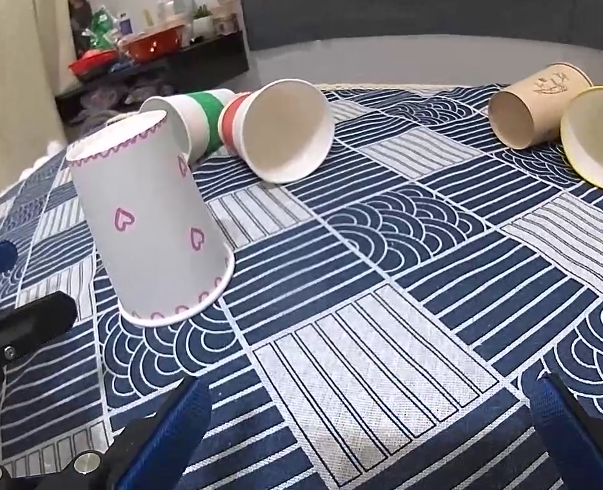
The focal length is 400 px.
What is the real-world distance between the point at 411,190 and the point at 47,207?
0.380 metres

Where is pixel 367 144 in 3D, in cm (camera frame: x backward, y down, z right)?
(-32.8, -8.7, 5.4)

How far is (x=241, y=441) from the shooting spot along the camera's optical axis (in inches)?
5.20

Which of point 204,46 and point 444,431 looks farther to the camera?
point 204,46

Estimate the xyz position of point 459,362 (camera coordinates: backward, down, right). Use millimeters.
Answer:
(-140, 46, 61)

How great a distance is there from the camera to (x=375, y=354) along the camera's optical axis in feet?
0.503

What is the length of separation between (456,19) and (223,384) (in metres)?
1.007

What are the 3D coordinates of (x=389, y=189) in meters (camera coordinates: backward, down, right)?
(-0.258, -0.038, 0.058)

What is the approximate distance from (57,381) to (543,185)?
12.65 inches

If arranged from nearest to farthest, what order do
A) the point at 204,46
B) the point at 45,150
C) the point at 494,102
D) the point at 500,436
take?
the point at 500,436 → the point at 494,102 → the point at 204,46 → the point at 45,150

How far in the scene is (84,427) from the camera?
0.479 ft

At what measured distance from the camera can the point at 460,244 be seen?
0.199 m

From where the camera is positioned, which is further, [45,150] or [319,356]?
[45,150]

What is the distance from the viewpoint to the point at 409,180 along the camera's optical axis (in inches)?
10.41

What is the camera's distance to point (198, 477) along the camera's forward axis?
122 millimetres

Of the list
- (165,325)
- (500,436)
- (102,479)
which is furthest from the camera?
(165,325)

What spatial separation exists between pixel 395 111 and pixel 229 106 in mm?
171

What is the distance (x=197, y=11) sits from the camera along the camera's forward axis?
1074 mm

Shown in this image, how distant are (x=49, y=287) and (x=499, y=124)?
371 millimetres

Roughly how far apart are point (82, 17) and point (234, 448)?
165.1 centimetres

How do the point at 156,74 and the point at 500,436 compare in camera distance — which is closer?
the point at 500,436

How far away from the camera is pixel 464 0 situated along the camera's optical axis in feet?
2.587

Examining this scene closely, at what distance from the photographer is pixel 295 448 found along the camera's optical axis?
126mm
